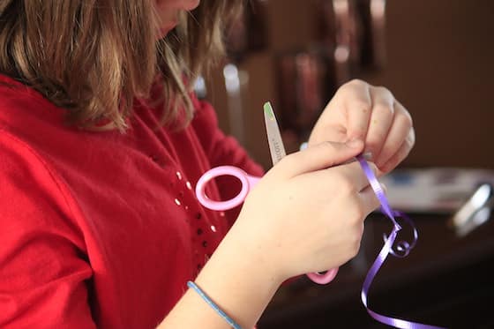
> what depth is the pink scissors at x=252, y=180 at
It's about 32.3 in away.
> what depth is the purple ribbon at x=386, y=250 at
It's about 31.0 in away.
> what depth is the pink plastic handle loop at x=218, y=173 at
It's about 31.0 in away.
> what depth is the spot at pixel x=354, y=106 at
It's about 35.0 in away.
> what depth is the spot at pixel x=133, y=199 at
It's about 34.0 in away.
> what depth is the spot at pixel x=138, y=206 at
It's about 33.9 in away.
